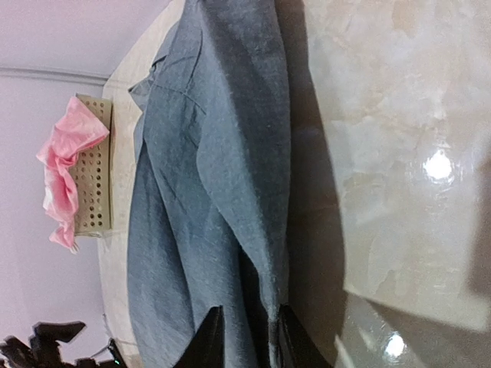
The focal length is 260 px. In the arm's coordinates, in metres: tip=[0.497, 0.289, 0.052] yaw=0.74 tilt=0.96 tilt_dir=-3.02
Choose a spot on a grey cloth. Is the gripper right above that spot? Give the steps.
Grey cloth: pixel (207, 248)
Where the gripper would land: (314, 290)
Error right in the picture ≈ -0.051 m
Error up in the picture ≈ 0.020 m
Picture right, in the arm's axes = (cos(yaw), sin(yaw)) = (cos(0.74), sin(0.74)) = (0.738, 0.674)
Picture up, in the arm's axes = (-sin(yaw), cos(yaw)) = (-0.674, 0.738)
Move = error right × picture right + error up × picture up = -0.051 × (0.738, 0.674) + 0.020 × (-0.674, 0.738) = (-0.051, -0.020) m
Goal = tip + move = (0.497, 0.289) + (-0.051, -0.020) = (0.446, 0.269) m
Length of the move = √((-0.051)² + (-0.020)²) = 0.055 m
Lined up (within 0.02 m)? 0.055 ≥ 0.02, so no
